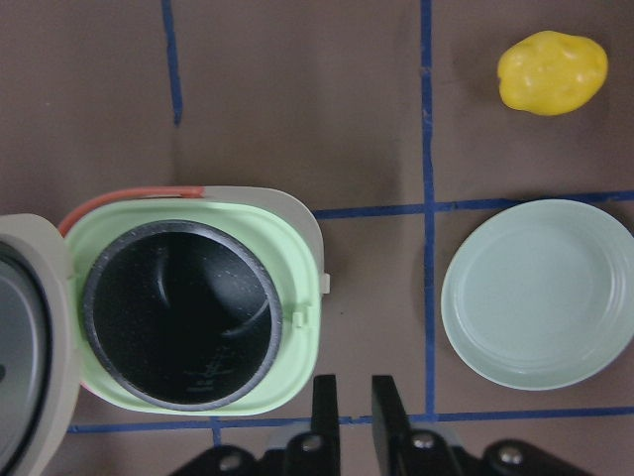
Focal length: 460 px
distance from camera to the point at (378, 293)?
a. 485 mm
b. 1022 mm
a.
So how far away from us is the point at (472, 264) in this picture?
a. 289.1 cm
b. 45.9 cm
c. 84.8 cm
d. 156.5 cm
b.
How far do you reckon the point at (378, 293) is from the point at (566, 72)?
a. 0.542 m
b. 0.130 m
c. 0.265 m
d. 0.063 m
c.
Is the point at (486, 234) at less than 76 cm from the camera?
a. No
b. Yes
b.
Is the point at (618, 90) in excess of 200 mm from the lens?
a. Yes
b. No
a.
